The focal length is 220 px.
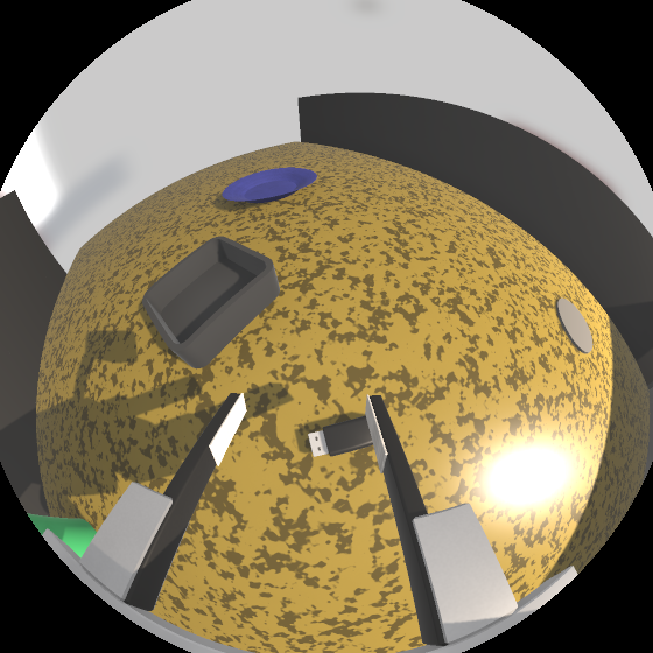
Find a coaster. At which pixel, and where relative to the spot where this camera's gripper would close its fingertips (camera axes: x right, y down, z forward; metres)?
(570, 325), offset (0.315, -0.036, 0.056)

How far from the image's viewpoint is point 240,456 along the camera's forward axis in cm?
11.2

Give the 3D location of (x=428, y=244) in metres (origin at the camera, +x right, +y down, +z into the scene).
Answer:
(0.117, -0.094, 0.222)

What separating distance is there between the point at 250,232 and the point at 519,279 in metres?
0.34

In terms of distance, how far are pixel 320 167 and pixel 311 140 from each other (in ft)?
1.38

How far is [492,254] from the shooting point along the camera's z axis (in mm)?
219

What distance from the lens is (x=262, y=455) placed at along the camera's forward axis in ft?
0.37

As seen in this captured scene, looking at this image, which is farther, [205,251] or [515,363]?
[205,251]

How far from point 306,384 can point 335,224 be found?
7.52 inches

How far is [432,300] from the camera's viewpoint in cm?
17.6

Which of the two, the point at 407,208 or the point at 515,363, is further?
the point at 407,208

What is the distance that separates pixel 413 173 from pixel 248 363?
50.5 cm

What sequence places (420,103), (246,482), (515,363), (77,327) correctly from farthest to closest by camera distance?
(420,103)
(77,327)
(515,363)
(246,482)

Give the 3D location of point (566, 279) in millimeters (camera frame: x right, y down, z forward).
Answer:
(405, -80, 205)

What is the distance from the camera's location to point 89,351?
0.15 metres

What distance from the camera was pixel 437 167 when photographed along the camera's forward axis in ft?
1.23

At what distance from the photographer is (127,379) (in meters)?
0.14

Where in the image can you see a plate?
(269, 184)

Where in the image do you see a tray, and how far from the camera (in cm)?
[205, 294], 18.2 cm

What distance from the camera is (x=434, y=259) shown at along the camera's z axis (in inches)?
8.14

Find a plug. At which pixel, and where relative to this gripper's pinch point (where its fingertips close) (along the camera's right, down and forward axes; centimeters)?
(341, 437), offset (1.8, 2.6, 1.7)
